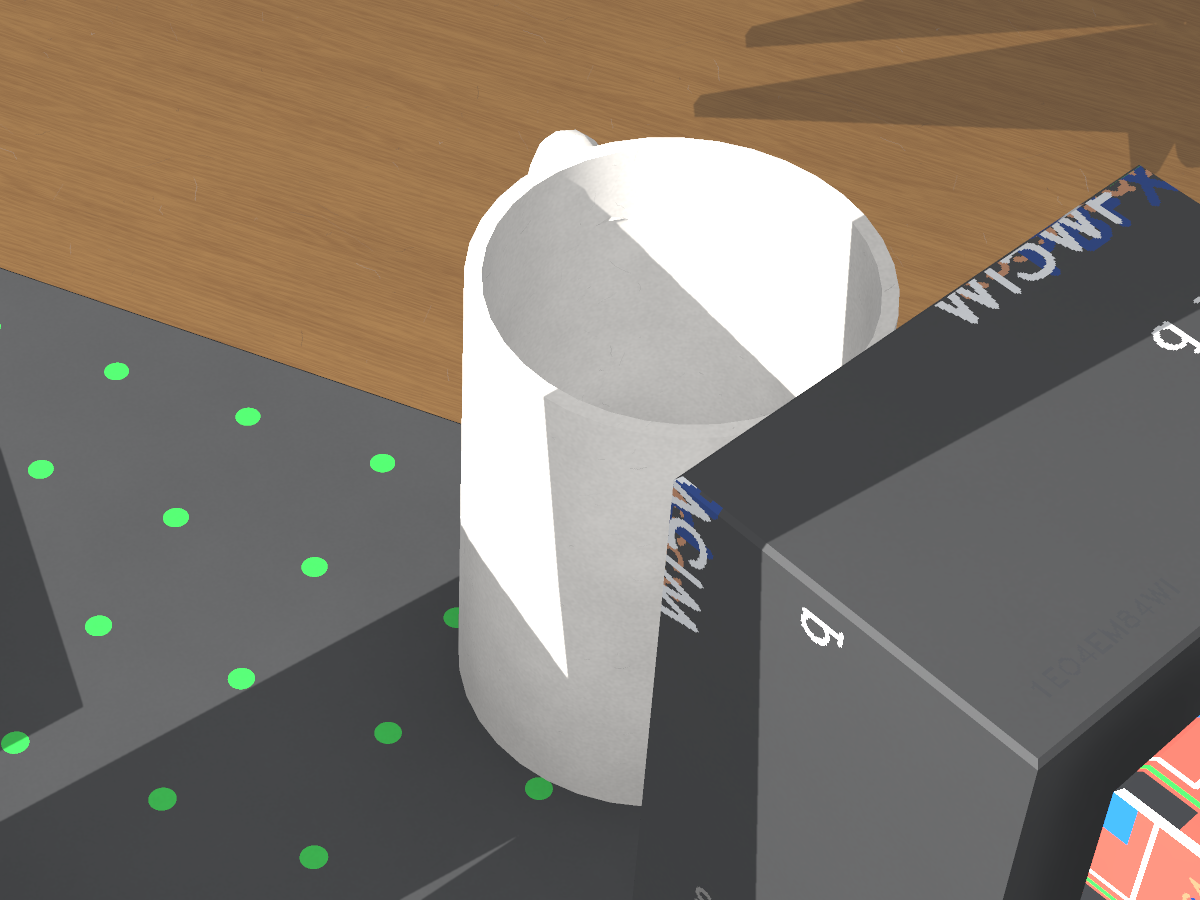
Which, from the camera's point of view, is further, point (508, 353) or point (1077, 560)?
point (508, 353)

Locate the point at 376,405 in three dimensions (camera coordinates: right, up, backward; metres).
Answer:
(-0.048, 0.009, -0.591)

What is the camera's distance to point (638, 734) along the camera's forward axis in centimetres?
50.6

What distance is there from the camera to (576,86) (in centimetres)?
178.9

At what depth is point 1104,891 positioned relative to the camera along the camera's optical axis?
13.46 inches

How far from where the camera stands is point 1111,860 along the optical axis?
0.338 m

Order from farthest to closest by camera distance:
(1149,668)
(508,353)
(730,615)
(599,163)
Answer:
(599,163) → (508,353) → (730,615) → (1149,668)

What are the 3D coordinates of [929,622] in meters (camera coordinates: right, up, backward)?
(0.041, -0.021, -0.344)

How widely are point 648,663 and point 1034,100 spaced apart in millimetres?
1365

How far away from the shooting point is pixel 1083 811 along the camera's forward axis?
0.353m

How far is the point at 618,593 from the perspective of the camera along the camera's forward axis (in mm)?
479

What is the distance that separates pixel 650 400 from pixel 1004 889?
0.211 metres

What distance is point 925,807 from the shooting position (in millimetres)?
353

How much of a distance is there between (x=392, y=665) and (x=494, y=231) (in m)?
0.104

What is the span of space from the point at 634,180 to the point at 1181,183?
130.7 cm

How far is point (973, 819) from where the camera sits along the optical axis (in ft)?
1.135

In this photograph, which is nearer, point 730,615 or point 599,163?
point 730,615
